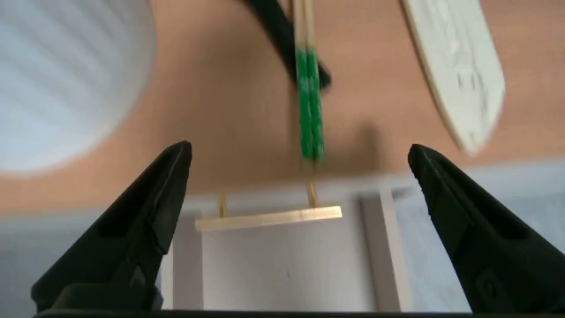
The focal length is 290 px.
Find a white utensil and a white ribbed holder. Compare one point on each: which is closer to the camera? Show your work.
White utensil: at (459, 71), depth ≈ 19.9 cm
White ribbed holder: at (61, 79), depth ≈ 14.6 cm
Depths: 14.6 < 19.9
Closer: white ribbed holder
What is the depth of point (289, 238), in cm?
56.4
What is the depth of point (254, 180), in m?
0.196
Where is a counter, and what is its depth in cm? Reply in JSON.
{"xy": [221, 132], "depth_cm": 20.5}
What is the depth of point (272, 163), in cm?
19.8
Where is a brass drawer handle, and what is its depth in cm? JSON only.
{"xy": [268, 217], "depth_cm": 31.2}
